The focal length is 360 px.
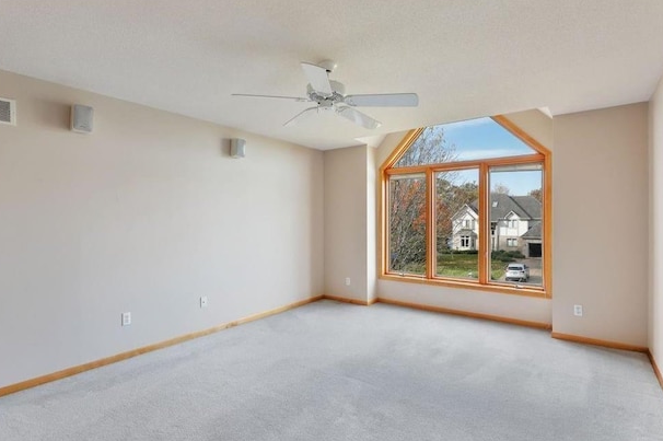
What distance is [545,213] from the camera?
435 centimetres

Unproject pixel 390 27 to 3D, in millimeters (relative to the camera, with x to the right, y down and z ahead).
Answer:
(347, -1143, 2146)

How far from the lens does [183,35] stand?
2.25 meters

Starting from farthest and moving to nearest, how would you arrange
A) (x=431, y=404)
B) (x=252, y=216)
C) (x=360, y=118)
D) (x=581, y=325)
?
(x=252, y=216)
(x=581, y=325)
(x=360, y=118)
(x=431, y=404)

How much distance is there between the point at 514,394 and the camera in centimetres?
269

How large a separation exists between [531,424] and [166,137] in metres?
3.99

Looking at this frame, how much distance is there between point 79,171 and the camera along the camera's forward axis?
3145 mm

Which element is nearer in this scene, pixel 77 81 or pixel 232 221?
pixel 77 81

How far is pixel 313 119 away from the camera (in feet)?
13.4

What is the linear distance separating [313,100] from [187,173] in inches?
76.8

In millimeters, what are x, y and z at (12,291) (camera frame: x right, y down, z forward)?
(-2436, 543, 2775)

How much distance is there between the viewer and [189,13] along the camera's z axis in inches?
79.4

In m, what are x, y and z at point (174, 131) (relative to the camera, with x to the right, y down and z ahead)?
(-1.67, -0.94, 3.86)

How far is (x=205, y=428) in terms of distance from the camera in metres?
2.28

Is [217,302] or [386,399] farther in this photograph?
[217,302]

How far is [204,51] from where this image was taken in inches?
97.5

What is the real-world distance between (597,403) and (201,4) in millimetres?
3604

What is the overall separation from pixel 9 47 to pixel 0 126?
65 centimetres

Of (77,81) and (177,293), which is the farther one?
(177,293)

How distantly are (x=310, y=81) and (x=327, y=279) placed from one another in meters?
3.95

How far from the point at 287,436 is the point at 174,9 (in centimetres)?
254

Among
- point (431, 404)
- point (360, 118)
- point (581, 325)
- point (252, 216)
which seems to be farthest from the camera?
point (252, 216)

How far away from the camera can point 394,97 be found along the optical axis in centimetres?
256
